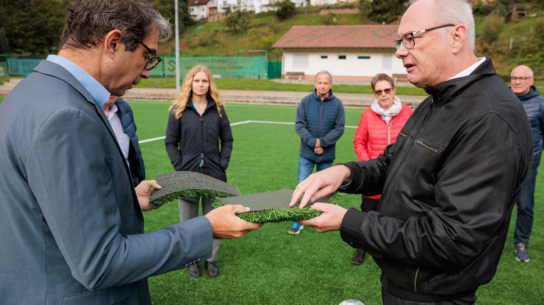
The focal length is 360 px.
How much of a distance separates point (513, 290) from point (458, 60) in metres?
3.19

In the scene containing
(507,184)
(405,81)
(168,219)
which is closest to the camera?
(507,184)

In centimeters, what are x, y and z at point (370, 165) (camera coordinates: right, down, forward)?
(59, 8, 215)

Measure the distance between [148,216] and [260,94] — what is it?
19.7m

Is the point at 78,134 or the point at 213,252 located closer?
the point at 78,134

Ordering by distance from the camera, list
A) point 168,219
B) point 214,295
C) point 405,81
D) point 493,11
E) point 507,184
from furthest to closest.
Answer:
point 493,11 > point 405,81 > point 168,219 > point 214,295 > point 507,184

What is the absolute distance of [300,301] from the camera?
3.50 meters

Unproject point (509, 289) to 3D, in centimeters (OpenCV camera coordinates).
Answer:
(244, 141, 369)

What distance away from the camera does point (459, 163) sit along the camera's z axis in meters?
1.38

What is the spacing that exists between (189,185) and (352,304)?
188cm

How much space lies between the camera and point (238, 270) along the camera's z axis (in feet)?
13.2

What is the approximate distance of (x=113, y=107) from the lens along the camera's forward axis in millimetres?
3670

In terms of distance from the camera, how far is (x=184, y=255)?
1366 millimetres

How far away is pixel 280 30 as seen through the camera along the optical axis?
6669cm

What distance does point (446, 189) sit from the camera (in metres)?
1.39

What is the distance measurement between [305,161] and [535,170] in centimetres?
301

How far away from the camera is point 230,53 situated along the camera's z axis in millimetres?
46906

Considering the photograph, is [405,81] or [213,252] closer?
[213,252]

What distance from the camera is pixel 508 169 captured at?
133 cm

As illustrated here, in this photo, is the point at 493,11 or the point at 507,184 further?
the point at 493,11

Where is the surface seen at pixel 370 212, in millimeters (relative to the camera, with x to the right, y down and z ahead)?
(450, 275, 1635)

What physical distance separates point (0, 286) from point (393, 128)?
163 inches

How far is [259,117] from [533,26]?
44538 millimetres
